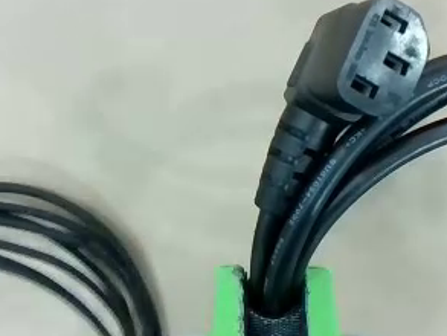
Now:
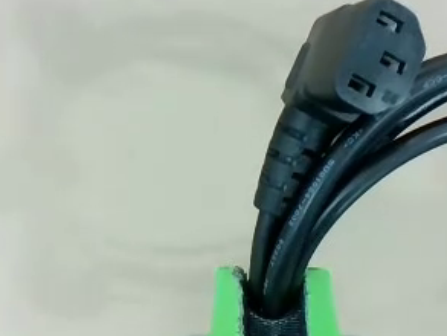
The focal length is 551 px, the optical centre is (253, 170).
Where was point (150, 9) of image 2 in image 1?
out of view
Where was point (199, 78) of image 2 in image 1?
out of view
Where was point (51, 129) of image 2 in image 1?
out of view
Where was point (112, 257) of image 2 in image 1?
out of view
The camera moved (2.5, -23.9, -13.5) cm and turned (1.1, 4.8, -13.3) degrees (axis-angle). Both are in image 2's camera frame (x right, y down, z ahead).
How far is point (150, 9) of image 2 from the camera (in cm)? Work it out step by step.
Same point in image 1: out of view, so can't triangulate
Depth by eye: about 25.3 cm
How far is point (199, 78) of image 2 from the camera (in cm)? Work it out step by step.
Same point in image 1: out of view, so can't triangulate
Depth by eye: about 26.6 cm
